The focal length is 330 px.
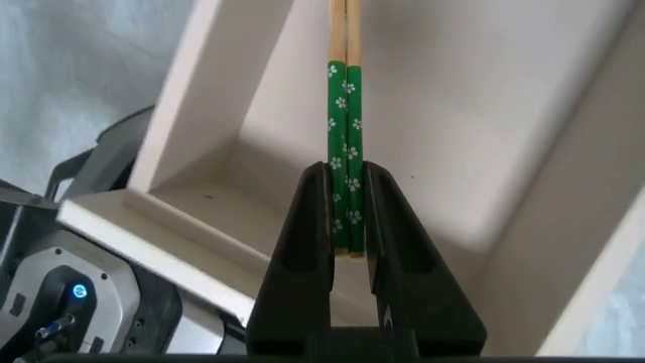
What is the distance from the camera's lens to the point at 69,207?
9.16 inches

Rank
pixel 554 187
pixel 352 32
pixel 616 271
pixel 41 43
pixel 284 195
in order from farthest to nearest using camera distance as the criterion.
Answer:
pixel 41 43
pixel 284 195
pixel 554 187
pixel 616 271
pixel 352 32

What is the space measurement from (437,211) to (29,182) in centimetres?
105.8

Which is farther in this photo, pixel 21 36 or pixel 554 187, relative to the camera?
pixel 21 36

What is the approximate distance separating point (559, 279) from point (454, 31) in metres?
0.258

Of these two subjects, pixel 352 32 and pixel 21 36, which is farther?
pixel 21 36

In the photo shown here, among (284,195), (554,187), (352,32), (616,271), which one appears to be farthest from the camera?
(284,195)

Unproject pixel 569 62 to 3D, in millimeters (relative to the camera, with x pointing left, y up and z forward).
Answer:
(-254, 119, 332)

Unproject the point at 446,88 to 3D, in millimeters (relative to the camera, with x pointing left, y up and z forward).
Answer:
(-138, 99, 358)

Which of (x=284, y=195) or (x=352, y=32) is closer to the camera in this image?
(x=352, y=32)

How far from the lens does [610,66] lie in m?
0.289

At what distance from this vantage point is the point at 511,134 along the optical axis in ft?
1.159

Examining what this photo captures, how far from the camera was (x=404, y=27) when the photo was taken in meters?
0.356

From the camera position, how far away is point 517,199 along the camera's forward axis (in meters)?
0.354

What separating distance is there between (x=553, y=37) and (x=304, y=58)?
0.260m

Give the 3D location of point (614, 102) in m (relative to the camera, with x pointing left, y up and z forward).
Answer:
(-0.236, 0.062, 0.262)

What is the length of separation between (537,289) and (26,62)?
114.0 cm

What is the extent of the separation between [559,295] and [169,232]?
0.294 m

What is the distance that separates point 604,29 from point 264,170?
377 millimetres

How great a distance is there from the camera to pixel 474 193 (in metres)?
0.369

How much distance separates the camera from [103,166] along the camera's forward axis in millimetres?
559

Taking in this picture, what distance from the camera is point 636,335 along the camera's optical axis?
662 mm

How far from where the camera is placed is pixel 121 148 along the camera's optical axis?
1.810ft
